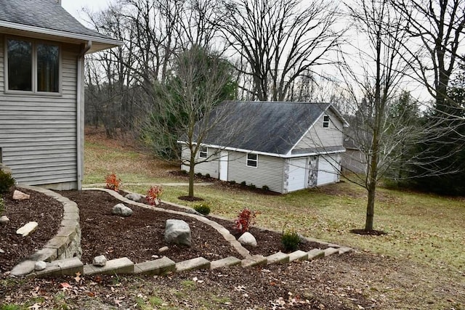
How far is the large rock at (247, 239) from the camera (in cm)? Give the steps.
Opposite edges: (241, 234), (255, 246)
Real size ≈ 35.9 cm
Size in the image = √((255 - 241)² + (246 - 234)²) = 18 px
Focal length ≈ 370 px
Depth = focal length · real size / size in the image = 370 · 35.9 / 18 = 737.9 cm
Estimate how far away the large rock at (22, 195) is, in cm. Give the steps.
Opposite edges: (13, 192), (29, 198)
Real size ≈ 29.6 cm
Size in the image = √((29 - 13)² + (198 - 192)²) = 17 px
Depth = focal length · real size / size in the image = 370 · 29.6 / 17 = 644.2 cm
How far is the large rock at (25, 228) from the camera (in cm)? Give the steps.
Opposite edges: (17, 234), (36, 222)
Real size ≈ 29.8 cm
Size in the image = √((36 - 17)² + (234 - 222)²) = 22 px
Depth = focal length · real size / size in the image = 370 · 29.8 / 22 = 501.2 cm
